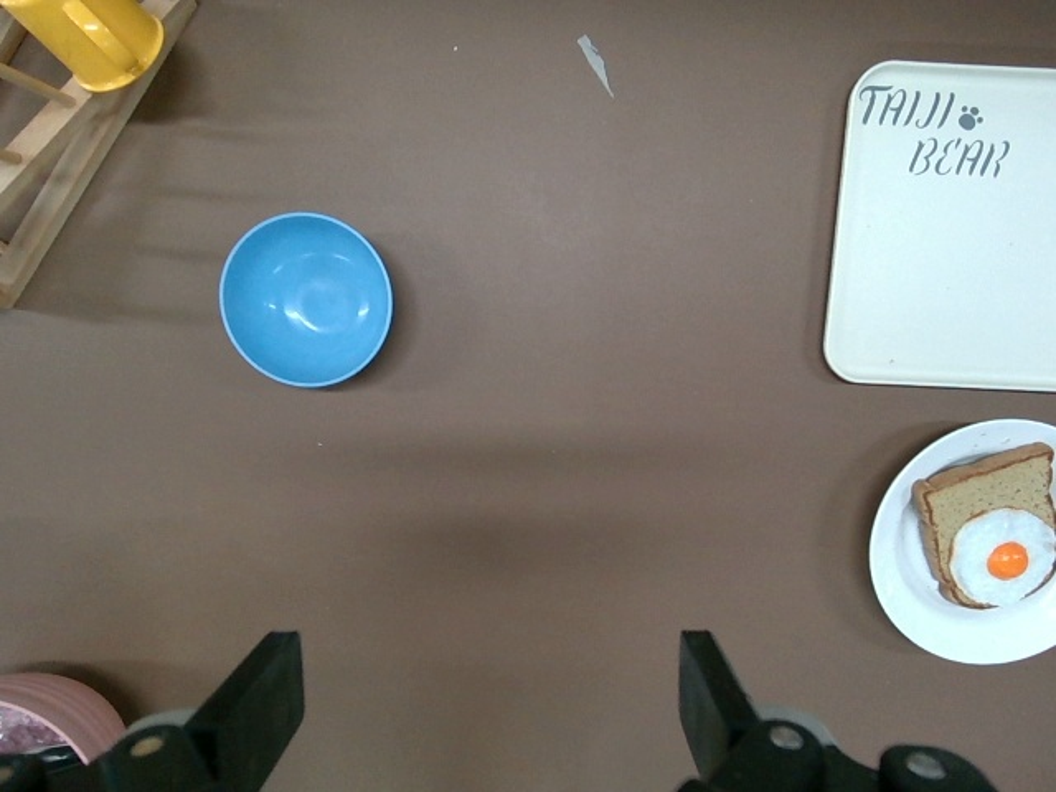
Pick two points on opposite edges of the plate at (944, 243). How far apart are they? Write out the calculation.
Actual size ≈ 26.5 cm
Edge pixels: (938, 385), (951, 65)
Size in pixels = √((951 − 938)² + (385 − 65)²) = 320 px
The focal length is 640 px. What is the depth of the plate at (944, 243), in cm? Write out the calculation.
Depth = focal length × actual size / size in pixels = 640 × 26.5 / 320 = 53.0 cm
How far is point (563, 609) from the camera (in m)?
0.58
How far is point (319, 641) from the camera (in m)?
0.59
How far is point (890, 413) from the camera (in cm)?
56.5
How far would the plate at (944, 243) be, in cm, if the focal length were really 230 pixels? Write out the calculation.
Depth = focal length × actual size / size in pixels = 230 × 26.5 / 320 = 19.0 cm
